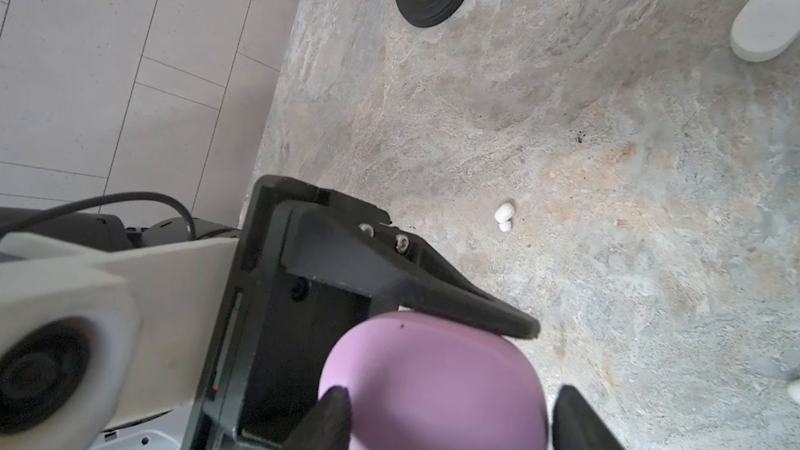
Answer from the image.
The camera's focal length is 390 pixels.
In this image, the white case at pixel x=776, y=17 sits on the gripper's right.
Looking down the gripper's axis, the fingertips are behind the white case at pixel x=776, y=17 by 25.7 cm.
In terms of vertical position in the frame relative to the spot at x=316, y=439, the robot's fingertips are further up.
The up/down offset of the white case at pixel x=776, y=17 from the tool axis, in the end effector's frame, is 6.0 cm up.
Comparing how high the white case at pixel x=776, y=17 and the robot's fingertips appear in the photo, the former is higher.
